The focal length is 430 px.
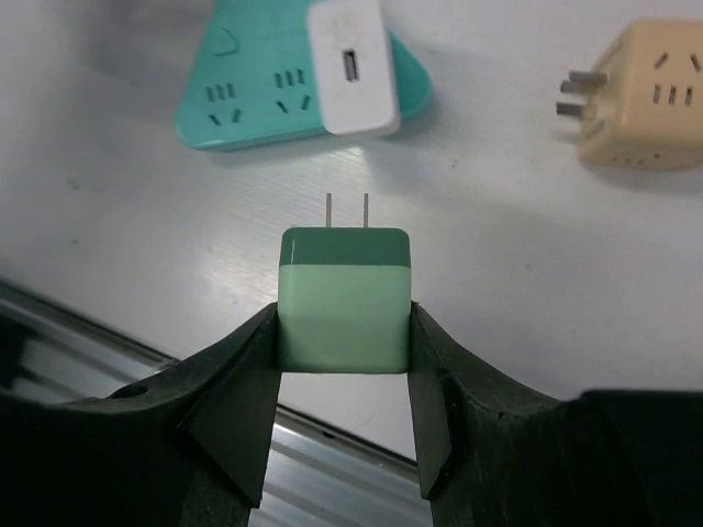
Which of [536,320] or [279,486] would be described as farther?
[279,486]

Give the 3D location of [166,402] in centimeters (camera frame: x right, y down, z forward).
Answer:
(-3.0, 2.2, 6.7)

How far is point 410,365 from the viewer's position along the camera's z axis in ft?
0.42

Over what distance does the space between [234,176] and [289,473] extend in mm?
196

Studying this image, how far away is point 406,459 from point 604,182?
202 mm

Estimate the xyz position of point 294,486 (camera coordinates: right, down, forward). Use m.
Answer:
(-0.042, 0.146, 0.277)

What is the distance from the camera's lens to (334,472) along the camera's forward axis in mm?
273

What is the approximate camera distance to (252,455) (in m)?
0.10

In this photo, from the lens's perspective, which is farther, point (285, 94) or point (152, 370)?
point (152, 370)

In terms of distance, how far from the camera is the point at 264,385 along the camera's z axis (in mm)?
115

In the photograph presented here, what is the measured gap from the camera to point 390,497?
0.27m

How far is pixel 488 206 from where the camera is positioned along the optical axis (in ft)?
0.83

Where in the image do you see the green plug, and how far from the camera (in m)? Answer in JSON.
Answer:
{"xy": [345, 296], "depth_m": 0.131}

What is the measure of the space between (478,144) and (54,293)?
12.07 inches

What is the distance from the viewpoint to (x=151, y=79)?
0.29m

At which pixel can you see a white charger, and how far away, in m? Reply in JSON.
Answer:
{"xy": [352, 82], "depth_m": 0.179}

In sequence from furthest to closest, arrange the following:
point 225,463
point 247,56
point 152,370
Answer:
point 152,370 → point 247,56 → point 225,463

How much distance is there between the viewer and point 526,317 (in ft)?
0.83

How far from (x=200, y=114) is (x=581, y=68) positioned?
0.22 m
